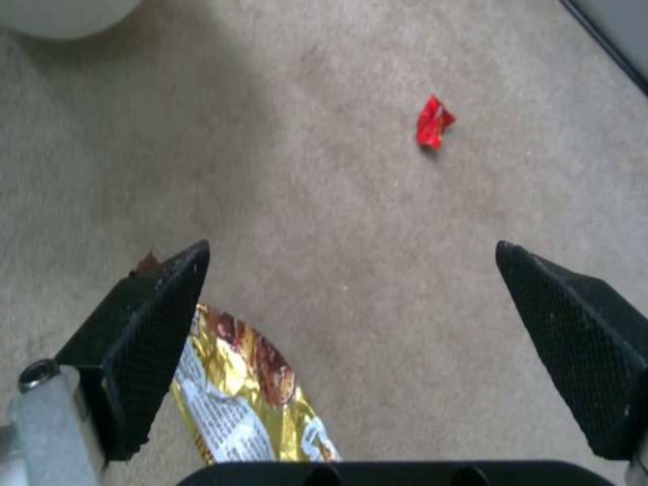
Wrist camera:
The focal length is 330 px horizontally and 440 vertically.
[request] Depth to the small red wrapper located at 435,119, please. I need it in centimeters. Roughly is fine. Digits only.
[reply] 41
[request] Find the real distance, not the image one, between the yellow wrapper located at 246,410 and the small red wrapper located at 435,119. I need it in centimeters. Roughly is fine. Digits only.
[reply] 33
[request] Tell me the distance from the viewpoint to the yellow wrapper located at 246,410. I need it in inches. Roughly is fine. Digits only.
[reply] 10
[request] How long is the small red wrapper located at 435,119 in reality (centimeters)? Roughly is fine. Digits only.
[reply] 6
